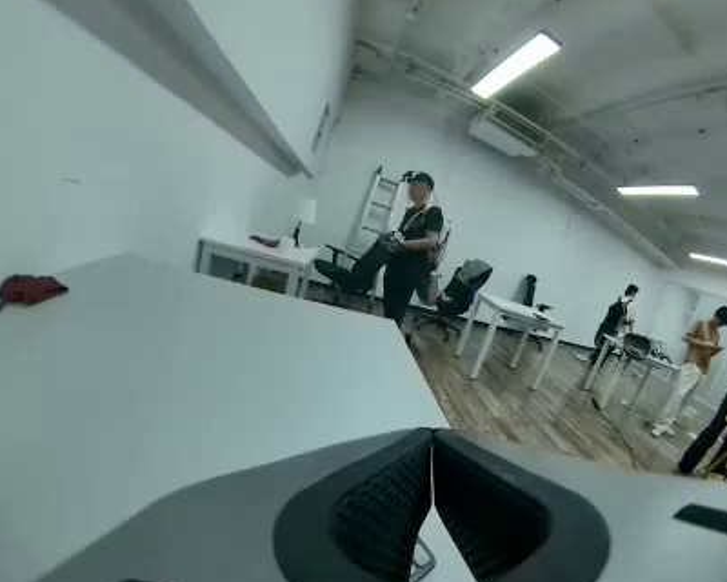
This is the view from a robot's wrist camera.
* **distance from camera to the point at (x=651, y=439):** 4.9 feet.
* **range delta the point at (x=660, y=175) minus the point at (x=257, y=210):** 1.2 feet.
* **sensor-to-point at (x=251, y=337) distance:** 2.0 feet.
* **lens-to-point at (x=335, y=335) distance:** 2.4 feet.
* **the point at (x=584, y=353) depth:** 12.6 feet.
